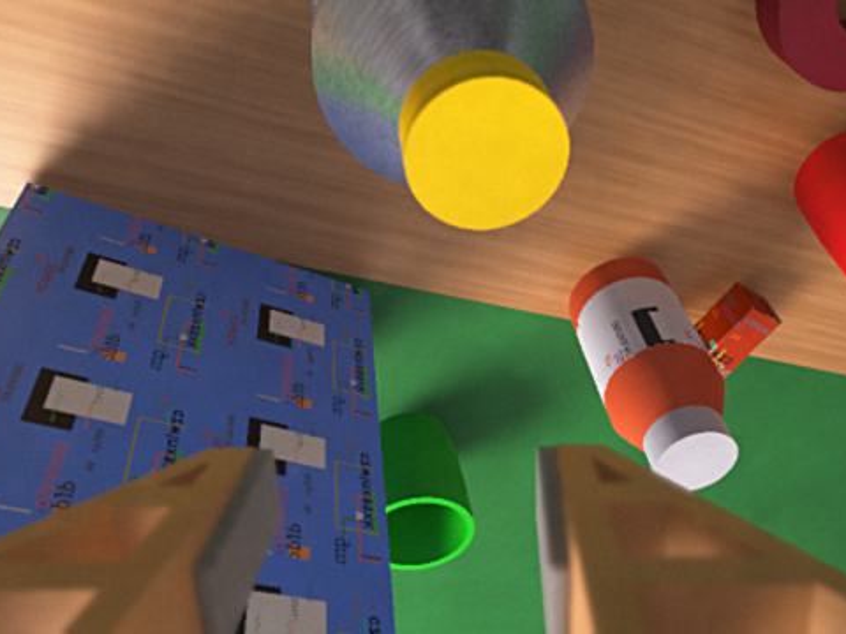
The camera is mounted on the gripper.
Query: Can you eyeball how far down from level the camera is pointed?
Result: About 52 deg.
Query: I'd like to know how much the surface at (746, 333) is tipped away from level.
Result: About 1 deg.
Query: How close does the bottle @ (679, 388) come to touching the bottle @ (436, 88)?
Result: About 4.5 inches.
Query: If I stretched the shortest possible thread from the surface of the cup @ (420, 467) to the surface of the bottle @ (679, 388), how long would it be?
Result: About 3.0 inches.
